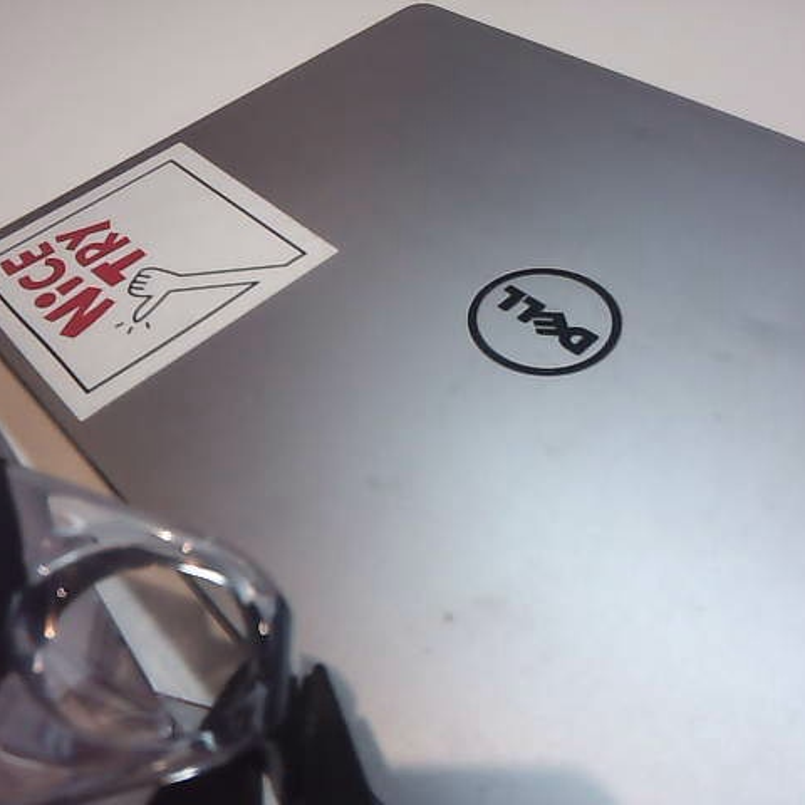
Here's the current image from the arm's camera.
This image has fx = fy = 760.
- the small round logo width: 1.6in.
- dist the laptop @ (x=470, y=326) to the small round logo @ (x=537, y=319): 0.7in.
- distance from camera to the small round logo: 8.1in.
